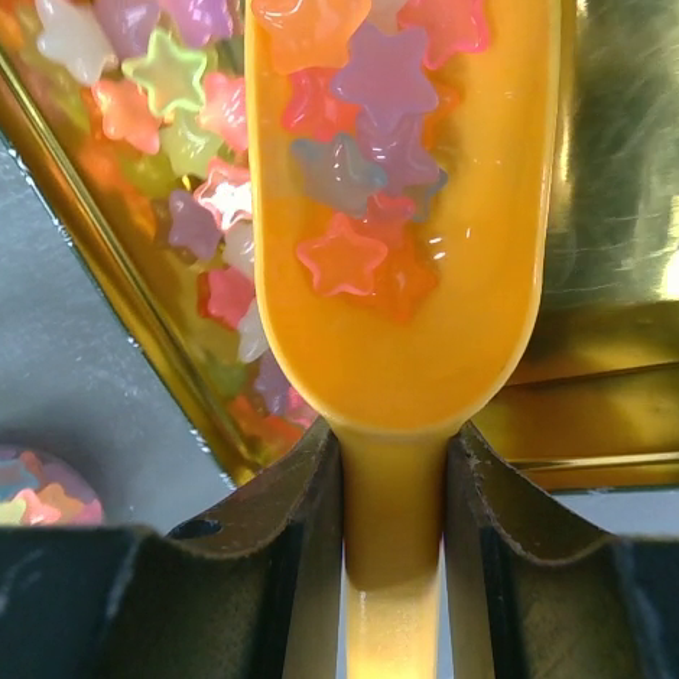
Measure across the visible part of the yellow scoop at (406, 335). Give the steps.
Actual size ≈ 5.1 cm
Opposite edges: (267, 335), (528, 335)
Apparent size = 528 − 267 = 261 px
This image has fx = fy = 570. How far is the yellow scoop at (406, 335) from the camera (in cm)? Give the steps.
Depth = focal length × actual size / apparent size = 570 × 5.1 / 261 = 11.1 cm
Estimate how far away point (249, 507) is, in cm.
8.2
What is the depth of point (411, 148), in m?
0.104
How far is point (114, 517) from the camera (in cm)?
23.7
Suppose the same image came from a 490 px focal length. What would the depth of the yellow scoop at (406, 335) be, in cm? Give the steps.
Depth = focal length × actual size / apparent size = 490 × 5.1 / 261 = 9.6 cm
